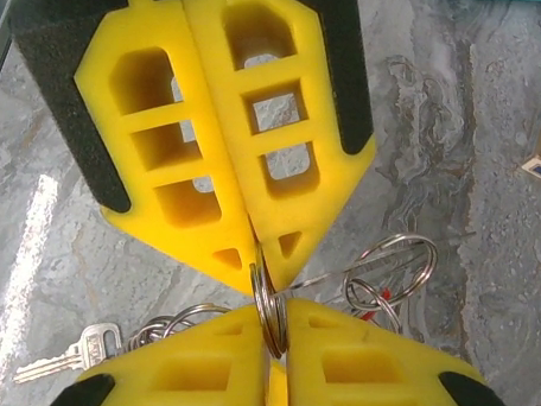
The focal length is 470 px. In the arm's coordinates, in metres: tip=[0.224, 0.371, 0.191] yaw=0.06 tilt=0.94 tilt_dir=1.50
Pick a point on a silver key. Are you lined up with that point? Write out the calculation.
Silver key: pixel (87, 353)
Spot straight below the gripper: (222, 366)
Gap right in the picture ≈ -0.070 m
Gap up in the picture ≈ 0.007 m
Picture right, in the arm's axes = (cos(yaw), sin(yaw)) = (cos(0.06), sin(0.06)) = (0.998, 0.060)
Picture up, in the arm's axes = (-sin(yaw), cos(yaw)) = (-0.060, 0.998)
Move = gap right * picture right + gap up * picture up = -0.070 * (0.998, 0.060) + 0.007 * (-0.060, 0.998) = (-0.070, 0.003) m
Target = tip + move = (0.224, 0.371) + (-0.070, 0.003) = (0.154, 0.374) m
Distance to move = sqrt((-0.070)^2 + 0.003^2) = 0.070 m
Lined up (within 0.02 m)? 0.070 >= 0.02, so no
